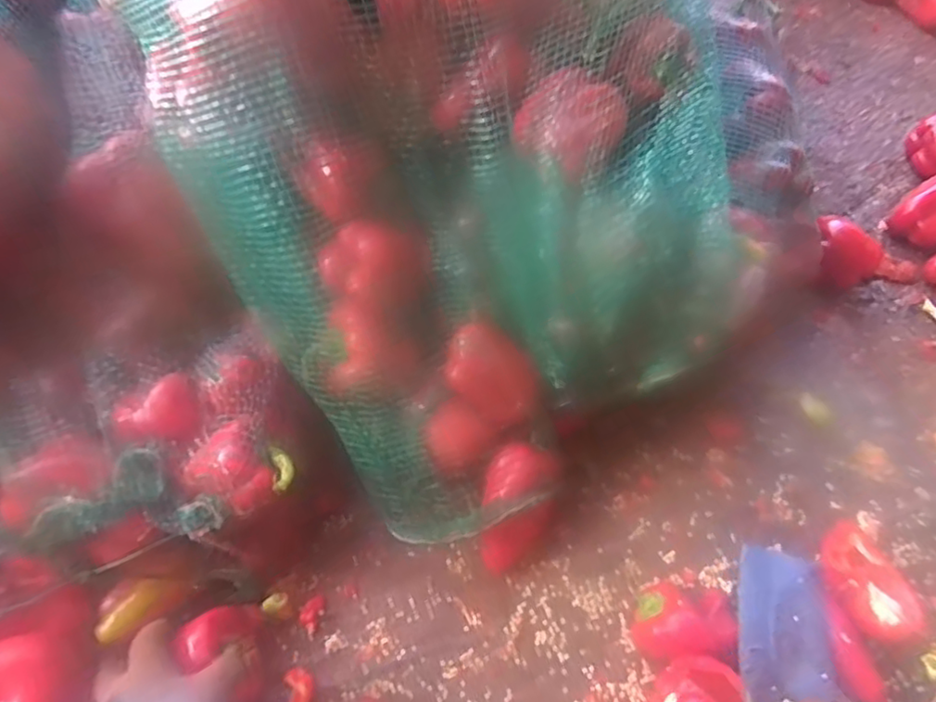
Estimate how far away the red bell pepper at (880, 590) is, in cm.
59.5
